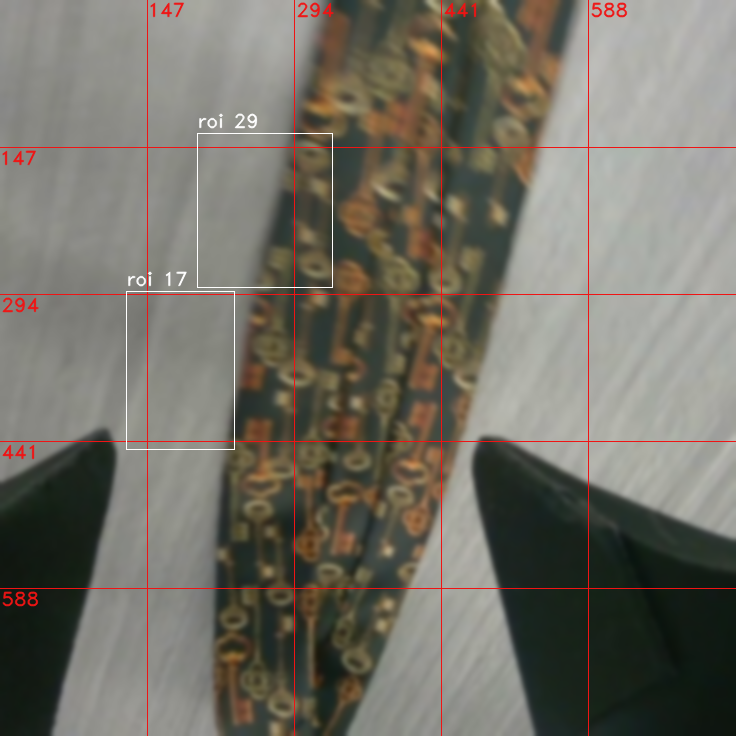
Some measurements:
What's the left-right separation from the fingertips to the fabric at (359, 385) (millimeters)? Right: 18 mm
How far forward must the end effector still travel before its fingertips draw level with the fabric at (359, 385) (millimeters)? 38 mm
